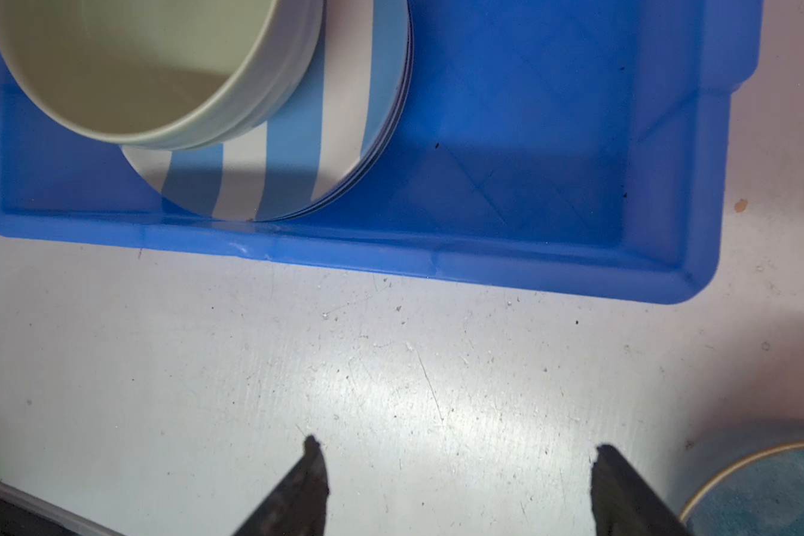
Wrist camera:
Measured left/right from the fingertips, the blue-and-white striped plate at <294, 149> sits 3.7 in to the left.
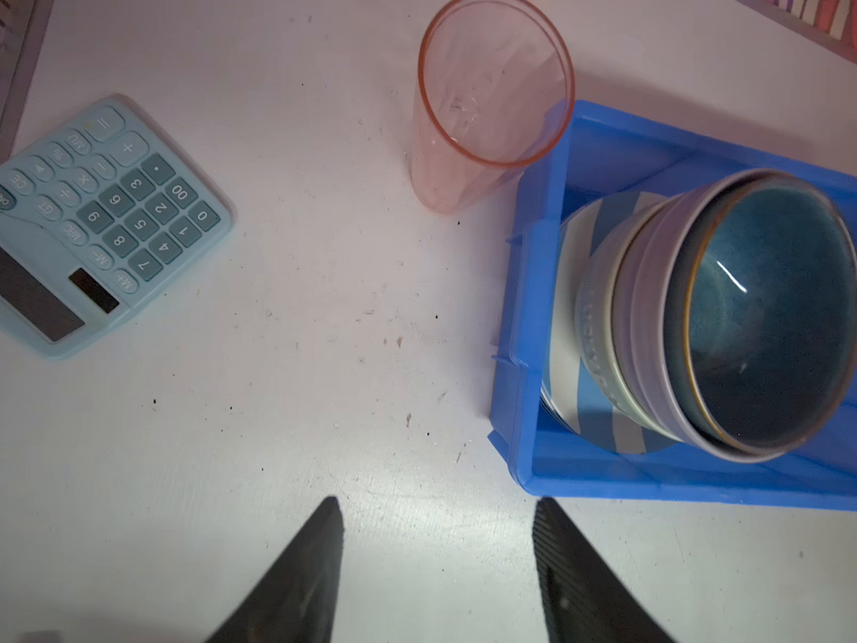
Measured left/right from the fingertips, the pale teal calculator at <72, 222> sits 9.8 in to the left.
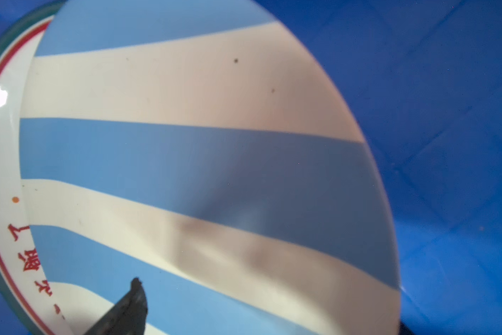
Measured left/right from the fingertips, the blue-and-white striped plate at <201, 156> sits 0.6 in to the left.
